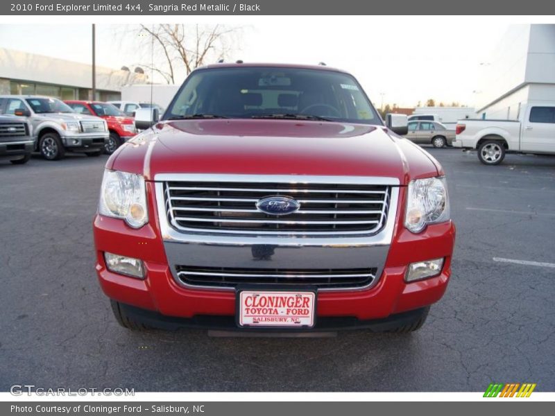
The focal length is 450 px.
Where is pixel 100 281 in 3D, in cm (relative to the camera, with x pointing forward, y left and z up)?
(242, 96, -40)

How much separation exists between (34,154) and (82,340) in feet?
44.6

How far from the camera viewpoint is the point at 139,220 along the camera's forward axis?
89.6 inches

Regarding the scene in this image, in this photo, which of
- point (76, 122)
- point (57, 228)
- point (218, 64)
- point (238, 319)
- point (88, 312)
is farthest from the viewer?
point (76, 122)

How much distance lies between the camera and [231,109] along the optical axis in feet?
11.9

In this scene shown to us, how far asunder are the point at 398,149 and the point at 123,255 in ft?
5.39

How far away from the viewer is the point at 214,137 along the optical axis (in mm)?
2654

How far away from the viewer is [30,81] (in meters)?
32.2

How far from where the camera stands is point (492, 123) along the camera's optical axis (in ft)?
48.0

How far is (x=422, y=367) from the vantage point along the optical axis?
261cm

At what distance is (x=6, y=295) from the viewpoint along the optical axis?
11.3 ft

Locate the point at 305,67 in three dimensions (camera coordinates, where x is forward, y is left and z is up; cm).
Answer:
(416, -26, 131)

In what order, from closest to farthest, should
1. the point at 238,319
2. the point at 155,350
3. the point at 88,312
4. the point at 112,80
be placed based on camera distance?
the point at 238,319 → the point at 155,350 → the point at 88,312 → the point at 112,80

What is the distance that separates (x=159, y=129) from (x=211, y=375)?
168 cm

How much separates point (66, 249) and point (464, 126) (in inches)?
536

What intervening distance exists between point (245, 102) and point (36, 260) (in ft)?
8.26

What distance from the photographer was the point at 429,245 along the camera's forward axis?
2318 mm

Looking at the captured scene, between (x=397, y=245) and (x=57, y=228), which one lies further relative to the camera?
(x=57, y=228)

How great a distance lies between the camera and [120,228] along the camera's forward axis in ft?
7.55

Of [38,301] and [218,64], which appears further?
[218,64]

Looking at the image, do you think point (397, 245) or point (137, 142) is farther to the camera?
point (137, 142)

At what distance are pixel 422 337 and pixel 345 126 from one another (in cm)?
157

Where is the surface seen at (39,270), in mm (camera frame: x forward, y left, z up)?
(3992, 2125, -561)
